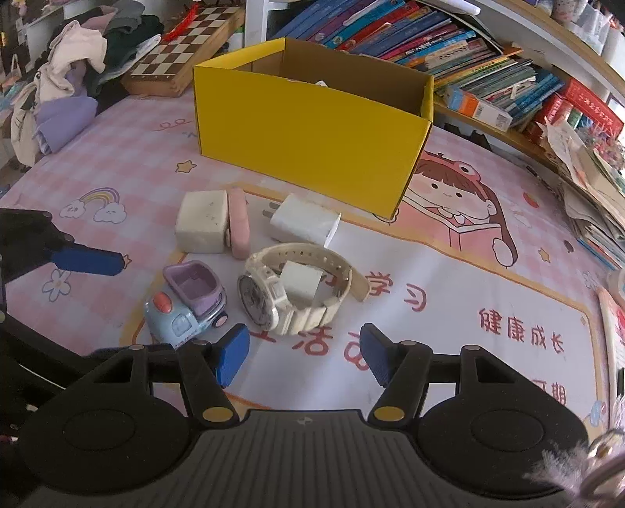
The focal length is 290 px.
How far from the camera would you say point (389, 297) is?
9.5 inches
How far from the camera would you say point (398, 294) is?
9.6 inches
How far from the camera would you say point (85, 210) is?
10.4 inches
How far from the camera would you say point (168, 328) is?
6.6 inches
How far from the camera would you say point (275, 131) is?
10.5 inches
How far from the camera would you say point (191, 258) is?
9.5 inches
